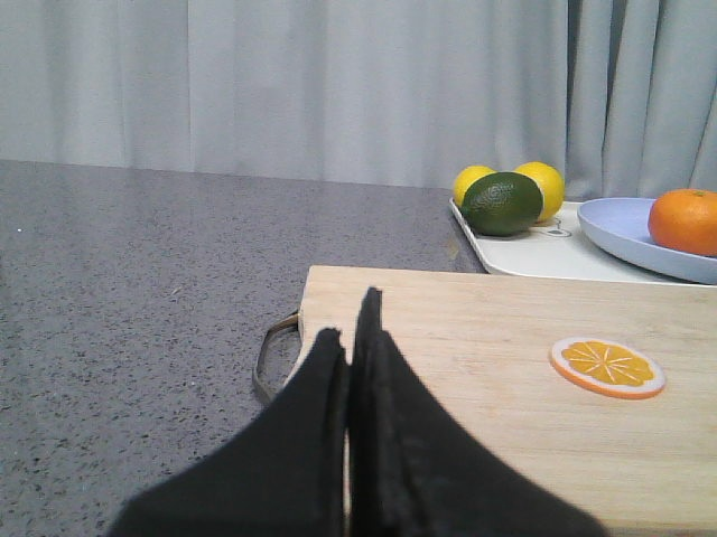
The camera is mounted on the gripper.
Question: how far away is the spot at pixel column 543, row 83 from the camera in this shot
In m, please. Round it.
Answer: 0.72

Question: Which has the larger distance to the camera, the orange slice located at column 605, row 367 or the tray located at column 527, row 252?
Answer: tray

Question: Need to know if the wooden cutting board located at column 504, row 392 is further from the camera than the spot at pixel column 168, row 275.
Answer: no

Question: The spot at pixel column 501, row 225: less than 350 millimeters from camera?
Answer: no

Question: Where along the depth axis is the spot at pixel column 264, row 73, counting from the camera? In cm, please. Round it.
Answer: 71

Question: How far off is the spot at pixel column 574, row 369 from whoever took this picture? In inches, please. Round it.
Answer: 11

